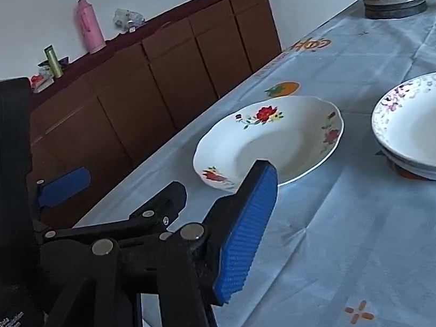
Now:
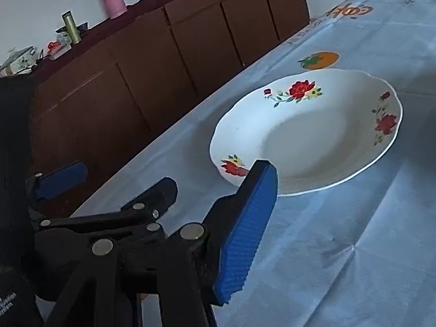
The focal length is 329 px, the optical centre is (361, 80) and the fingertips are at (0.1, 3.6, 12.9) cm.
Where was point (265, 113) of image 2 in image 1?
[236, 134]
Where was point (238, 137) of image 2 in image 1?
[215, 154]
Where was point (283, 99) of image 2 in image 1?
[251, 122]
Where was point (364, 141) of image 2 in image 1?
[314, 151]
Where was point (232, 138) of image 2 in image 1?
[211, 154]
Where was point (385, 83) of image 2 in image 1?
[332, 105]
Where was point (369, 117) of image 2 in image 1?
[320, 132]
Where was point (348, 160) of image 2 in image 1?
[303, 166]
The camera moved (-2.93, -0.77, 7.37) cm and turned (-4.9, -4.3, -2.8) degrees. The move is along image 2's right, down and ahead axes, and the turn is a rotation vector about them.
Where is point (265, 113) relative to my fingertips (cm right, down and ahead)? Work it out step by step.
In image 1: (236, 134)
Lens distortion: too large to triangulate
Depth by eye ~ 33.8 cm
Right of the camera ~ -10.2 cm
Down from the camera ~ 3.5 cm
From the fingertips = (right, down, depth) - fingertips = (-10.2, 3.5, 33.8) - (0.1, 3.6, 12.9) = (-10.3, -0.1, 20.9) cm
Is that point where the fingertips would close? no
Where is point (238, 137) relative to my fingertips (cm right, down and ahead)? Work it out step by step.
In image 1: (215, 154)
Lens distortion: too large to triangulate
Depth by eye ~ 30.1 cm
Right of the camera ~ -11.9 cm
Down from the camera ~ 5.5 cm
From the fingertips = (right, down, depth) - fingertips = (-11.9, 5.5, 30.1) - (0.1, 3.6, 12.9) = (-12.0, 1.9, 17.2) cm
Is that point where the fingertips would close? no
